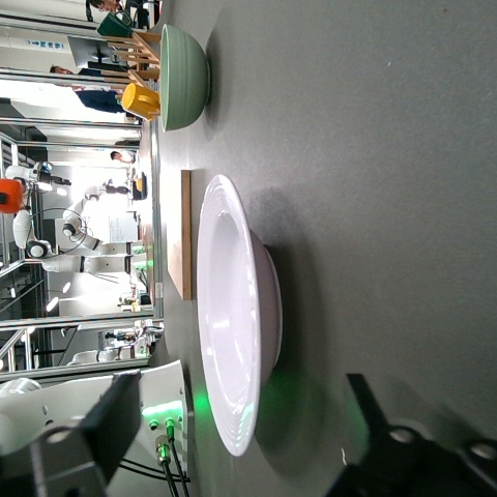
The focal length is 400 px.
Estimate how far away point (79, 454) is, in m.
0.10
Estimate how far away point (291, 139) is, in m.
0.27
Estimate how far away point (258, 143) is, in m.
0.33
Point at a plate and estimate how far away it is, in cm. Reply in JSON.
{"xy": [236, 273], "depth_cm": 37.1}
